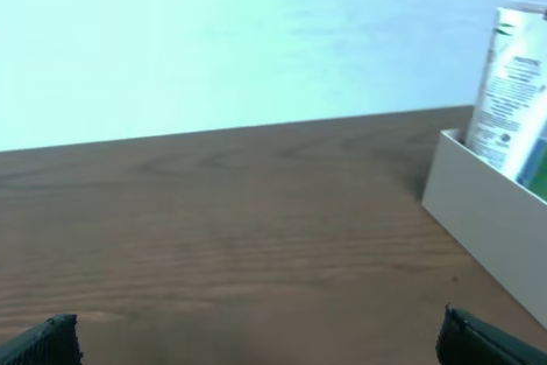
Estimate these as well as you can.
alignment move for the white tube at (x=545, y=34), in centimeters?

right: 22.2, up: 5.9

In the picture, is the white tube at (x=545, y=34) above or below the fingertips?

above

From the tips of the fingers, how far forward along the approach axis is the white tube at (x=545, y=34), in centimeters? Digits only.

23.8

